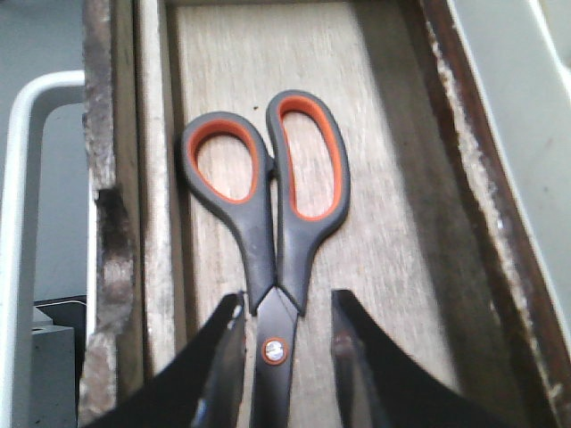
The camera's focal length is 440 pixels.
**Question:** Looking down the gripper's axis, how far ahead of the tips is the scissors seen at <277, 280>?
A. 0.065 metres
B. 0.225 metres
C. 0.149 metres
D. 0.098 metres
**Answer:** A

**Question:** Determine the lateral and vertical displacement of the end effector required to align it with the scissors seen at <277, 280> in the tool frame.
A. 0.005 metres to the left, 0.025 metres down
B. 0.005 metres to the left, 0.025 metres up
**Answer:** A

